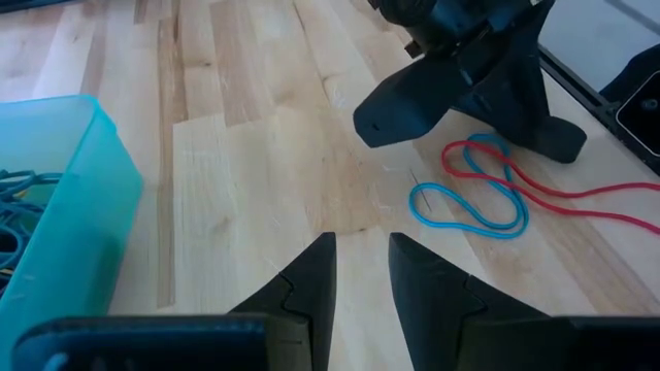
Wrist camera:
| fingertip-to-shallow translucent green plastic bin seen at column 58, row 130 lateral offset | left by 19.0 centimeters |
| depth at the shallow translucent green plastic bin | 21.6 centimeters |
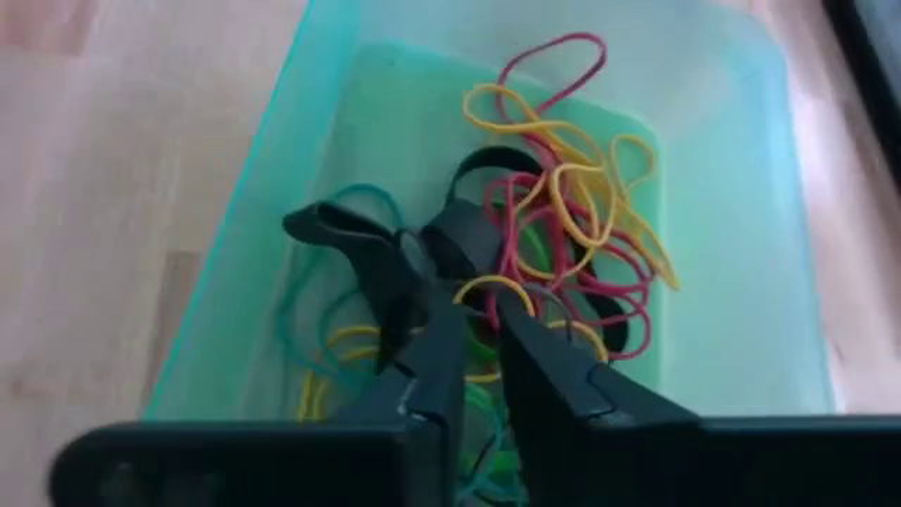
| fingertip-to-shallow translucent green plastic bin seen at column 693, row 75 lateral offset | right by 13.6 centimeters |
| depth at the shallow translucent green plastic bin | 27.3 centimeters |
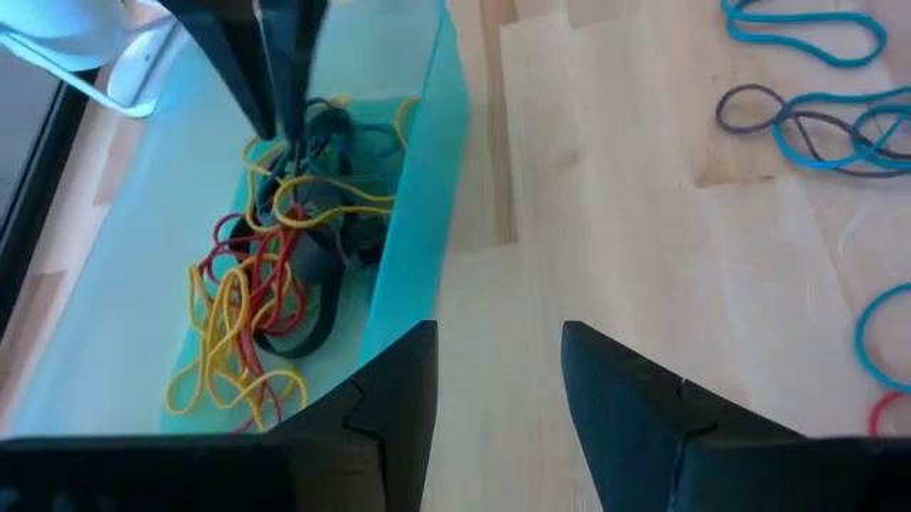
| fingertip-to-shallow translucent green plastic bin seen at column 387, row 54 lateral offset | left by 5.4 centimeters |
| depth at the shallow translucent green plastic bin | 27.6 centimeters |
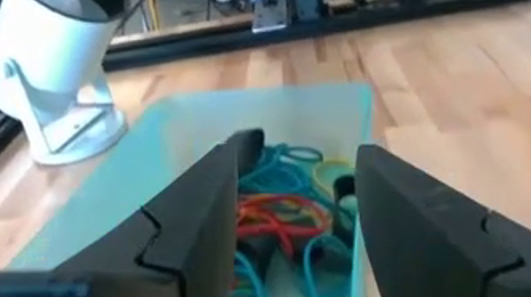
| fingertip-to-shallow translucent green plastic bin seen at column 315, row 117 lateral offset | right by 4.1 centimeters |
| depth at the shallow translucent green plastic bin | 41.7 centimeters |
